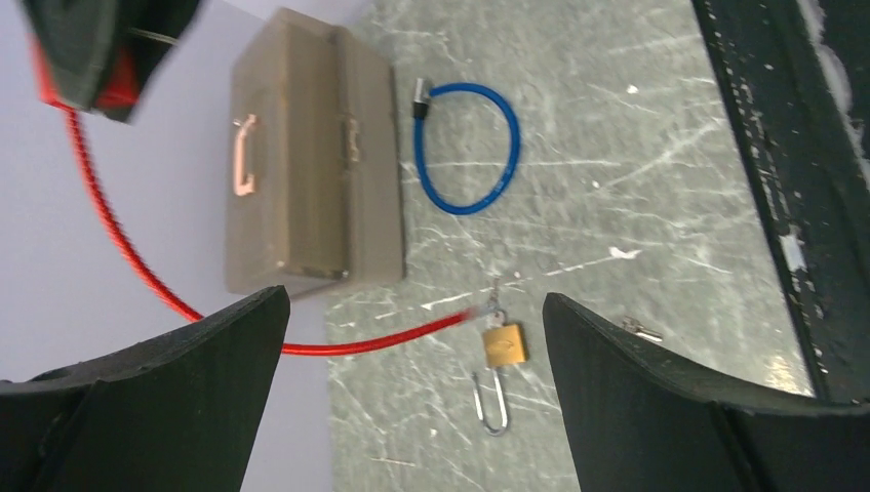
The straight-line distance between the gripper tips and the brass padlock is 411 mm.
